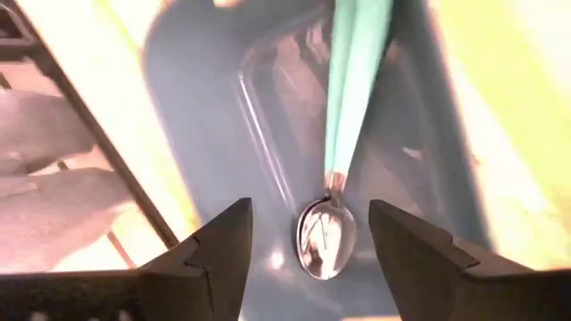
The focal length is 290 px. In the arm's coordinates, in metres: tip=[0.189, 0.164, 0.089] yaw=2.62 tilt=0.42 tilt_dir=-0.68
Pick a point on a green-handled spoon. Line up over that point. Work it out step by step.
Green-handled spoon: pixel (343, 134)
Going straight down, the gripper lands at: (367, 149)
Gap right in the image ≈ -0.010 m
Gap up in the image ≈ 0.014 m
Image right, in the arm's axes = (cos(yaw), sin(yaw)) = (cos(2.62), sin(2.62)) = (-0.867, 0.498)
Image up, in the arm's axes = (-sin(yaw), cos(yaw)) = (-0.498, -0.867)
Move = gap right × image right + gap up × image up = -0.010 × (-0.867, 0.498) + 0.014 × (-0.498, -0.867) = (0.002, -0.017) m
Goal = tip + move = (0.189, 0.164) + (0.002, -0.017) = (0.191, 0.147) m
Length of the move = √(0.002² + (-0.017)²) = 0.017 m
Lined up before the move (within 0.02 m)? 0.017 < 0.02, so yes
